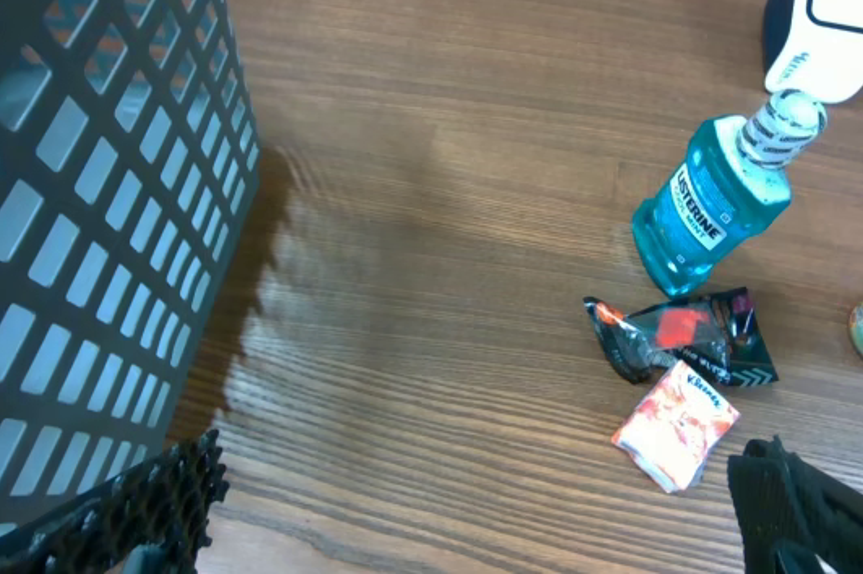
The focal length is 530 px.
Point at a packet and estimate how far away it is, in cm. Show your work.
Pixel: (685, 417)
Edges: (642, 468), (714, 391)
Size in the image = √((714 - 642)² + (468 - 391)²) = 105 px
Real size ≈ 7.3 cm
Distance from the camera = focal length × real size / size in the image = 530 × 7.3 / 105 = 36.8 cm
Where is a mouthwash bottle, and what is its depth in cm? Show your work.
Pixel: (724, 195)
Edges: (688, 149), (770, 222)
Size in the image = √((770 - 688)² + (222 - 149)²) = 110 px
Real size ≈ 6.6 cm
Distance from the camera = focal length × real size / size in the image = 530 × 6.6 / 110 = 31.8 cm
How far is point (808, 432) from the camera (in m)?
0.38
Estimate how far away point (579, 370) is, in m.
0.39
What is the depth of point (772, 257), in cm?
43.9
